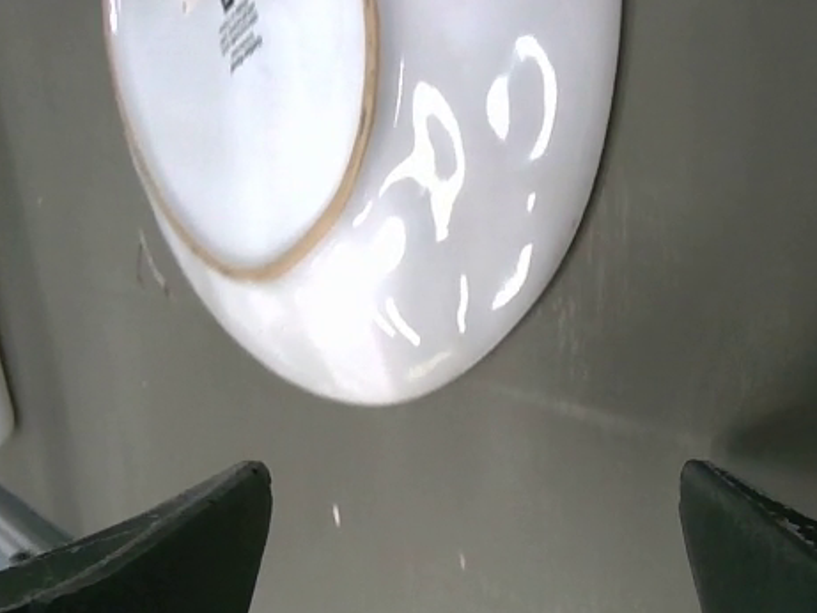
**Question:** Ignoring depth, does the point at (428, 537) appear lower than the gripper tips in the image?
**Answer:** yes

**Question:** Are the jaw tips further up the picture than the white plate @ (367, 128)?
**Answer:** no

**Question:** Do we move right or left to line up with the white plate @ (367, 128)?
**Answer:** left

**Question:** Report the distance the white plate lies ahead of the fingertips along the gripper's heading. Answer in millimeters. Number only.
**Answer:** 69

